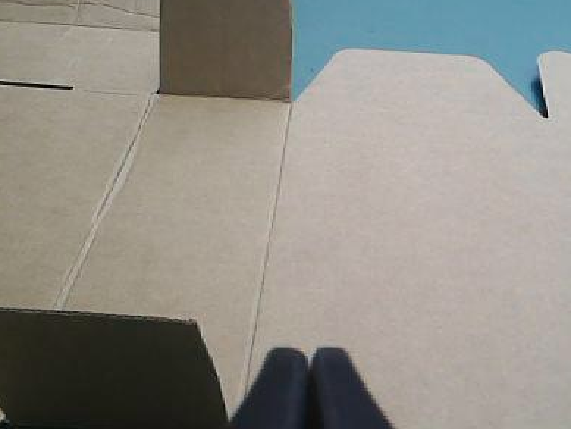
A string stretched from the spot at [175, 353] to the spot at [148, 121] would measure 25.4 cm.
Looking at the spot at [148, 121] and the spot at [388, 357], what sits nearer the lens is the spot at [388, 357].
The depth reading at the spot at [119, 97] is 50.7 cm.
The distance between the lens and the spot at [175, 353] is 26.3 cm.
